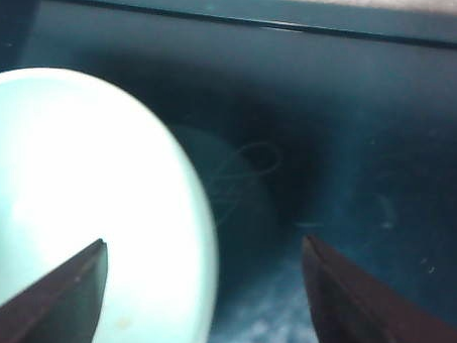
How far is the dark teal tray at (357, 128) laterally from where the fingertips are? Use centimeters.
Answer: Right: 5.5 centimetres.
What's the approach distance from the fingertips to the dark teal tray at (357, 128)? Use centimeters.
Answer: Around 5.2 centimetres.
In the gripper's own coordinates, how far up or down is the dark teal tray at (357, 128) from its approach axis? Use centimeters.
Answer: Up: 1.7 centimetres.
